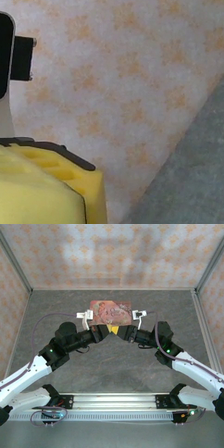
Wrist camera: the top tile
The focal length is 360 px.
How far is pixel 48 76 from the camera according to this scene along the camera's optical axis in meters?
0.690

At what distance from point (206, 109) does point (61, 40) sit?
11.97 inches

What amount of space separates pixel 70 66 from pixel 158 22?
0.643 feet

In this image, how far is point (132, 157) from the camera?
2.508 feet

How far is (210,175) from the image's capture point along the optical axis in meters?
0.591

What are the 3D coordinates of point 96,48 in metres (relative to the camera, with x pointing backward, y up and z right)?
(-0.707, 0.123, -0.031)

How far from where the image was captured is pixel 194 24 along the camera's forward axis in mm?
754

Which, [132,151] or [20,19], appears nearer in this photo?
[20,19]

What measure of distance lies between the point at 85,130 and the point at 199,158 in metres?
0.223

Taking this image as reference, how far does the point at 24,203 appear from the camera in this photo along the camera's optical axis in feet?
0.314

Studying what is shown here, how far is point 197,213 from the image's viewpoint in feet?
1.858

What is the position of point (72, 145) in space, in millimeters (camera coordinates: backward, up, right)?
(-725, -68, -80)

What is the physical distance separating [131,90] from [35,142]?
594 millimetres

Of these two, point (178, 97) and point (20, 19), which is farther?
point (178, 97)

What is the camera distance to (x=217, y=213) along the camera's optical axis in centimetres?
53.4

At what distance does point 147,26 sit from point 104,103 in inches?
6.83

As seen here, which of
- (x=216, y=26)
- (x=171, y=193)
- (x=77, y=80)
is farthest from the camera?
(x=216, y=26)

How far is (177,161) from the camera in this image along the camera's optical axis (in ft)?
2.275

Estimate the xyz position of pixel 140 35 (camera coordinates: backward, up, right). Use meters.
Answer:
(-0.727, 0.150, 0.054)

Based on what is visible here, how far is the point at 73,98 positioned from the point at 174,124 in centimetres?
22.1

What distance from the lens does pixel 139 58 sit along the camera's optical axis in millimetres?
734

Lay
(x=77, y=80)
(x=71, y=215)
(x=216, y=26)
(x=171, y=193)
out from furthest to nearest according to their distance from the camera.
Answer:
(x=216, y=26) → (x=77, y=80) → (x=171, y=193) → (x=71, y=215)

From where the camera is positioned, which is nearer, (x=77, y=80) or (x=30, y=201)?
(x=30, y=201)
